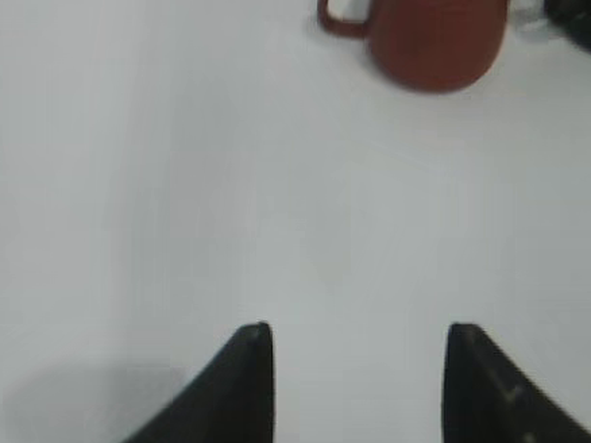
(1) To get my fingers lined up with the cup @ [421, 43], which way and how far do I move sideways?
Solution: 4.3 cm to the right.
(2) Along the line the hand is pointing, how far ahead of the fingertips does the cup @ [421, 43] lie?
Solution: 30.7 cm.
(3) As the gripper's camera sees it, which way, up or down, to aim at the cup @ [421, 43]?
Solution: Up.
